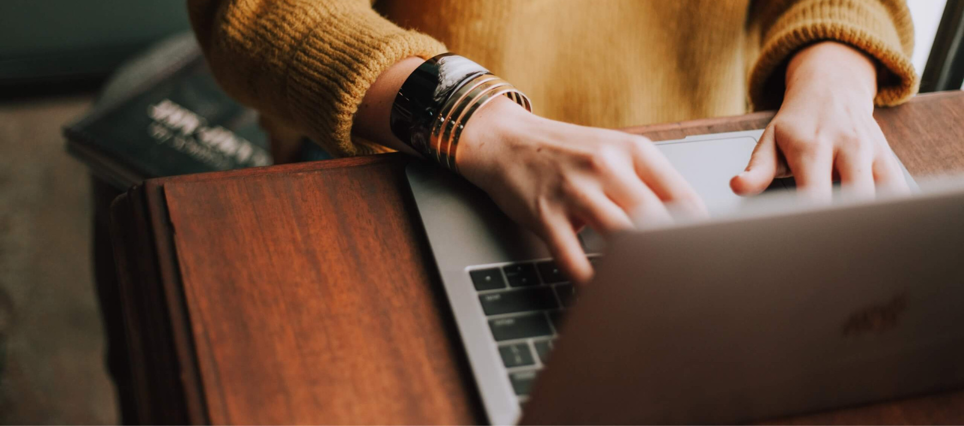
1. The gold bangle bracelet @ column 465, row 111 and the keyboard key @ column 518, row 301: which is the larger item?
The gold bangle bracelet
2. Which is the more distant of the black bracelet @ column 429, row 97 and the keyboard key @ column 518, row 301?
The black bracelet
3. dist the black bracelet @ column 429, row 97 to the keyboard key @ column 518, row 301, in millimeters? Roughly is fine.
145 millimetres
